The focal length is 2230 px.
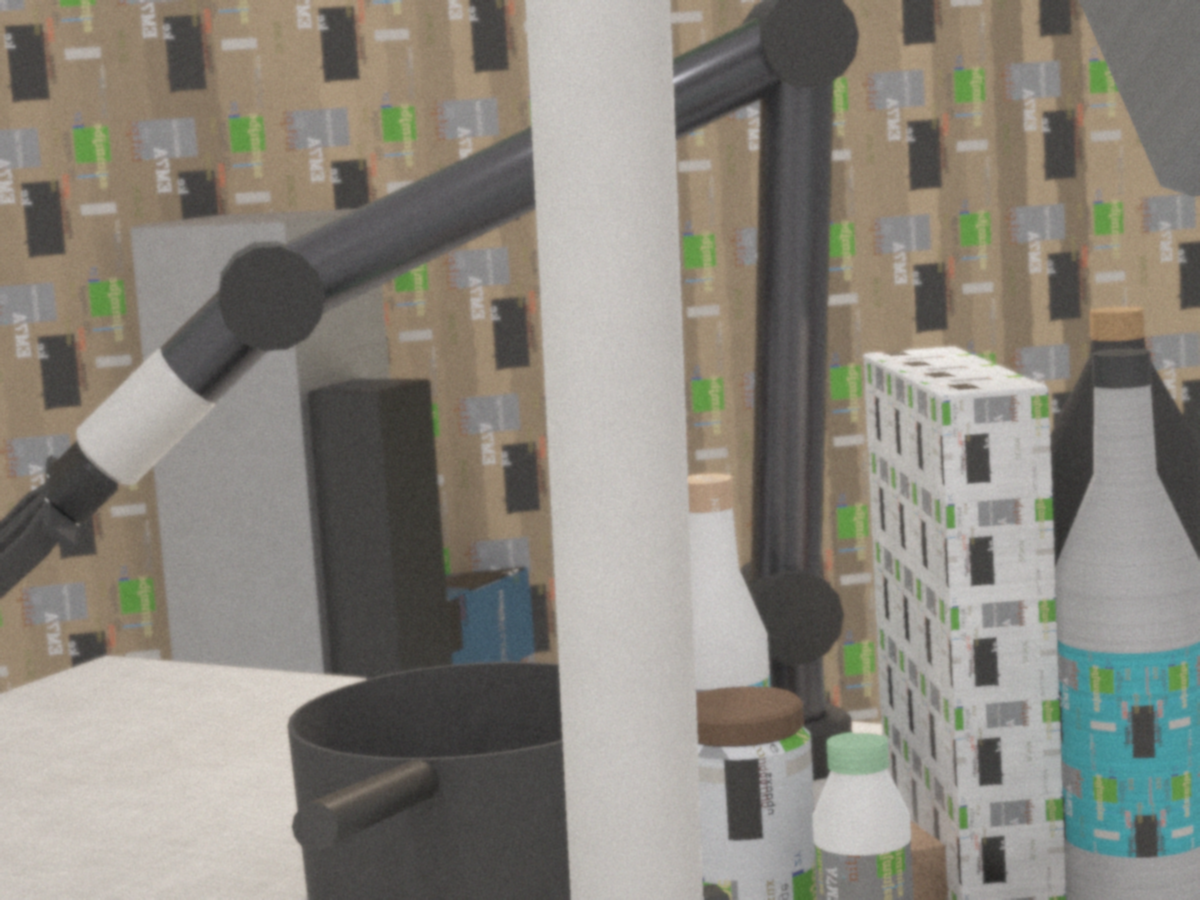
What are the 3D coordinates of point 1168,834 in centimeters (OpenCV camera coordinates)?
(29.6, 20.0, 116.1)

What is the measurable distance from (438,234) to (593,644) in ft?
1.888

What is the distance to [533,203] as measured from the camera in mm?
1365

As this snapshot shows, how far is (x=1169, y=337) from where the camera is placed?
12.492 ft

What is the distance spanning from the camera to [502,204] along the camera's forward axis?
135.3 cm

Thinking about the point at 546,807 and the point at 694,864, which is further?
the point at 546,807

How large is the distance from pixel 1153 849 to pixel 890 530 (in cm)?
24.9

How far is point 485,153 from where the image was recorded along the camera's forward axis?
1.358m

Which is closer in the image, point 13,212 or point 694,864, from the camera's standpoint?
point 694,864

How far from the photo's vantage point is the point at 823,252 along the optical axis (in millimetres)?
1428

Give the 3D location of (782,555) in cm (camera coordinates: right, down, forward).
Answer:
(11.9, 6.9, 144.8)

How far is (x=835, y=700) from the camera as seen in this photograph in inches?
148.91

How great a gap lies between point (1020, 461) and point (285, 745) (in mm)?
676

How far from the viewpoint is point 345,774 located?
1.184 m

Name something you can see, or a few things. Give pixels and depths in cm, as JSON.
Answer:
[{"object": "jar", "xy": [755, 793], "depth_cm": 115.8}]

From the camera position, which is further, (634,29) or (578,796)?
(578,796)

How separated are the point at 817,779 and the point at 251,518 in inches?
75.54

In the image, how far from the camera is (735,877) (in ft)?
3.824
